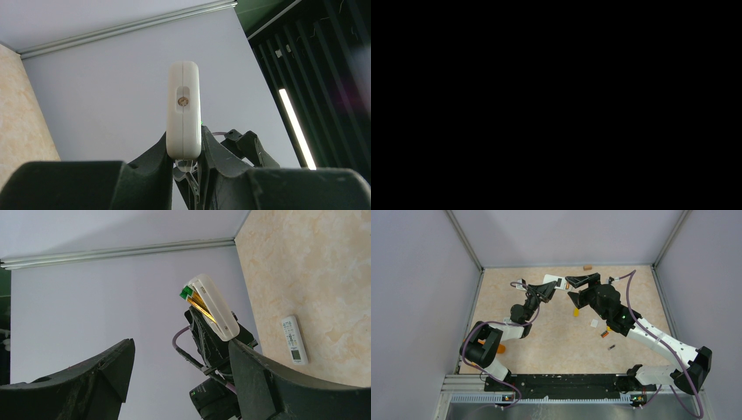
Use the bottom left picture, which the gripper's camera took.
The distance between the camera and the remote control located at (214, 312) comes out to 5.2 inches.
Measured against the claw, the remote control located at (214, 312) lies right.
